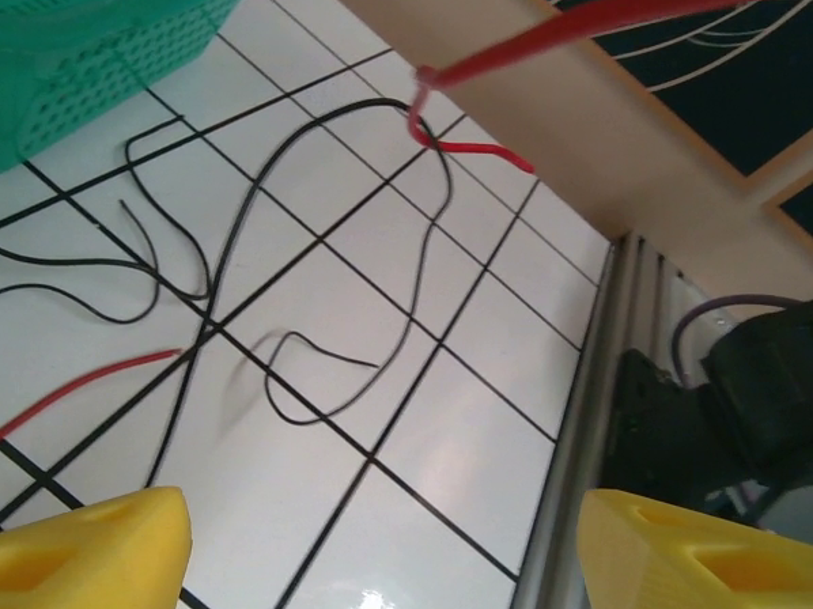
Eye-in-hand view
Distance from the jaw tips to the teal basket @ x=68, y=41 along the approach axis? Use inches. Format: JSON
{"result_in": 5.1}
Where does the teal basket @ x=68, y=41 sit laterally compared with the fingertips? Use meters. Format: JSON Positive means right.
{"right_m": -0.104}
